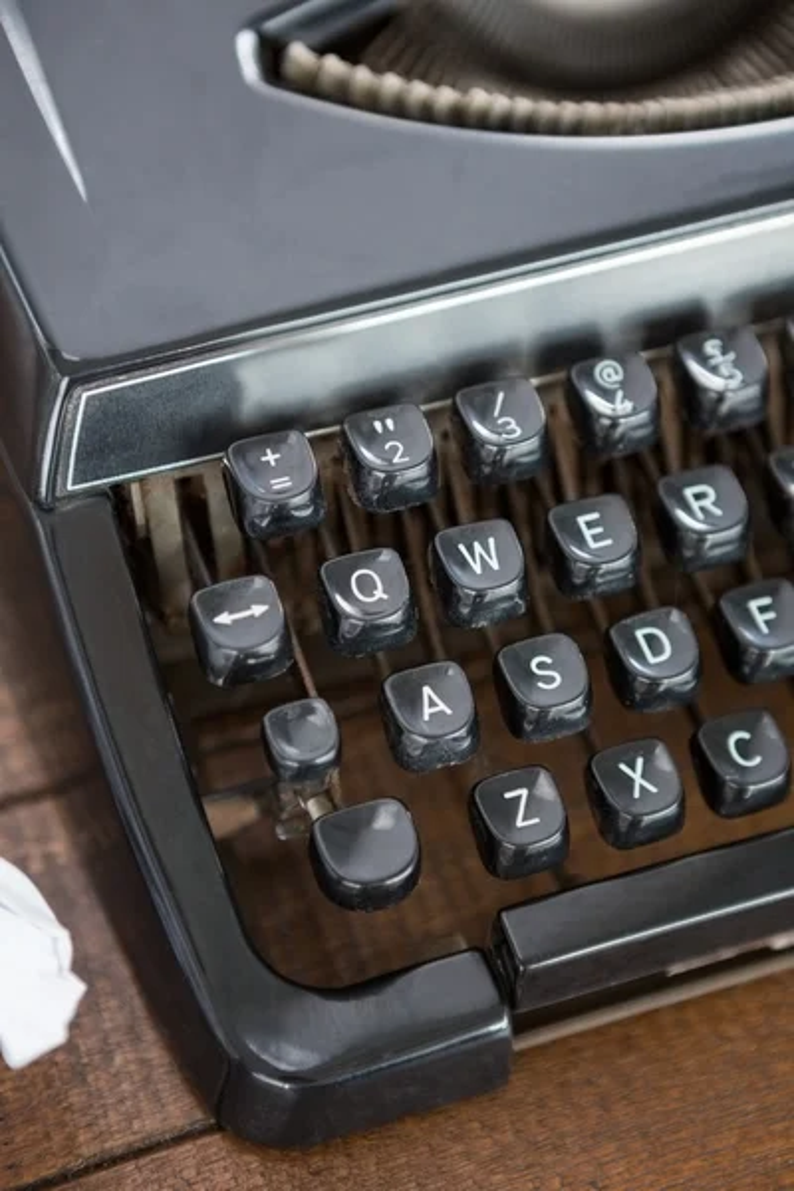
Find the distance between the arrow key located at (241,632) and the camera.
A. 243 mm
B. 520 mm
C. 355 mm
C
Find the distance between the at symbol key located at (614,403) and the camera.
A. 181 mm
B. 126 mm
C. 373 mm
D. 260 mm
C
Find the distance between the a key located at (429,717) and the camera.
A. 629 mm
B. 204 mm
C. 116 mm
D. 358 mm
D
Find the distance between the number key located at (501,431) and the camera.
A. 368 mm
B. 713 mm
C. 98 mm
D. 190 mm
A
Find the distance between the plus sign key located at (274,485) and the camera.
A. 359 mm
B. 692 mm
A
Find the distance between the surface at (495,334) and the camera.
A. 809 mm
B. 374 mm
B
